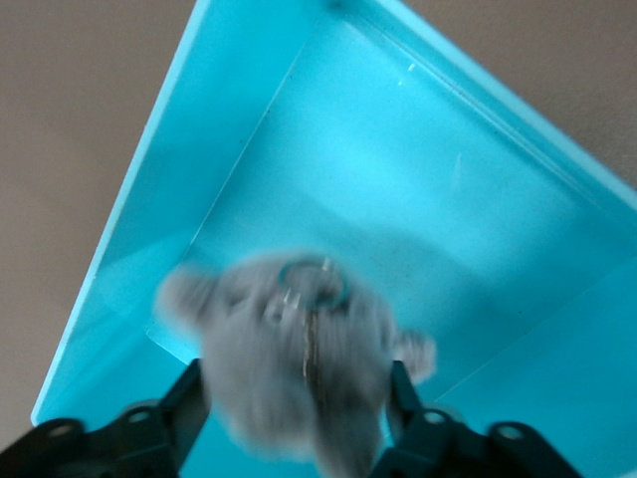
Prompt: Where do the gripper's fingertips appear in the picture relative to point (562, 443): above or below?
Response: In the picture, the gripper's fingertips are above point (562, 443).

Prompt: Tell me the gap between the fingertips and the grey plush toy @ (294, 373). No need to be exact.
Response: 22 mm in a straight line.

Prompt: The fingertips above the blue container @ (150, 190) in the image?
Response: No.

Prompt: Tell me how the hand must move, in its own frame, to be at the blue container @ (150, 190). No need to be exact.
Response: Should be 65 mm left, 85 mm up and 13 mm forward.

